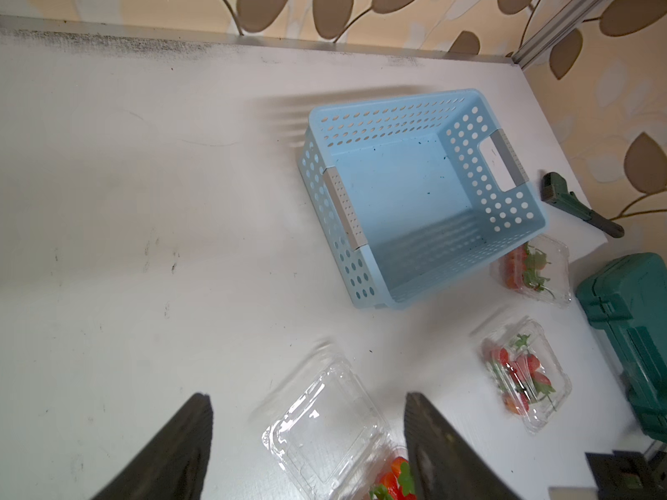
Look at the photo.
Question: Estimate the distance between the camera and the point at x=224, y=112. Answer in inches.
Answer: The point at x=224, y=112 appears at a camera distance of 13.4 inches.

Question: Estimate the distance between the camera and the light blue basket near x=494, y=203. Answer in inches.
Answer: The light blue basket near x=494, y=203 appears at a camera distance of 17.2 inches.

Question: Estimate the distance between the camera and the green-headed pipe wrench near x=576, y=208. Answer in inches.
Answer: The green-headed pipe wrench near x=576, y=208 appears at a camera distance of 22.3 inches.

